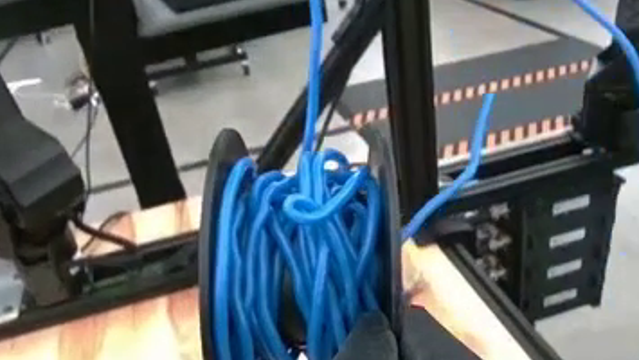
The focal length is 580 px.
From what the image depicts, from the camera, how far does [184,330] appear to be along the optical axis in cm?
51.5

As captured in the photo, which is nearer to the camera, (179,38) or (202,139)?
(179,38)

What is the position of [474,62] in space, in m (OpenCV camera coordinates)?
(0.826, -0.621, 3.142)

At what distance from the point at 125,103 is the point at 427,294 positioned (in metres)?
0.61

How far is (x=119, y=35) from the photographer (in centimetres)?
87.8

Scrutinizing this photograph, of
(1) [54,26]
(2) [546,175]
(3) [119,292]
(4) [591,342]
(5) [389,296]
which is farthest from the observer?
(4) [591,342]

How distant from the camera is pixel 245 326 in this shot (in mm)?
112

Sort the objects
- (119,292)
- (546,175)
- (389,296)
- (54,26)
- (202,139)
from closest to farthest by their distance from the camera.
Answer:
(389,296), (119,292), (546,175), (54,26), (202,139)

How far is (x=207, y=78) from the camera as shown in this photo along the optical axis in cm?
360.4

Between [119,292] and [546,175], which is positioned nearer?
[119,292]

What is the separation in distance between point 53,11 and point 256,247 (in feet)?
2.78

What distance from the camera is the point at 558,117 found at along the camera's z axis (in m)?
2.41

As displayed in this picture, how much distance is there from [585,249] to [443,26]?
3.40 m

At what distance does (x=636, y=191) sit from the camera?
192.9 centimetres

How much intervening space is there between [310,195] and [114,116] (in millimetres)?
879

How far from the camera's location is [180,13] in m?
0.91

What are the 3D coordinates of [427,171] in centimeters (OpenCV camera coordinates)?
(10.7, -0.7, 57.6)

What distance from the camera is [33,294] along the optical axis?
537 millimetres

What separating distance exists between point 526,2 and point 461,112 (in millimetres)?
1815

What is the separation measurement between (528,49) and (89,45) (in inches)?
109.79

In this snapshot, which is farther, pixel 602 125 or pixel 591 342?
pixel 591 342

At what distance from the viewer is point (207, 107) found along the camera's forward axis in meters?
3.17

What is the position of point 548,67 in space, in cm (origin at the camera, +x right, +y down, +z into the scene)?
(113.7, -55.4, 291.1)
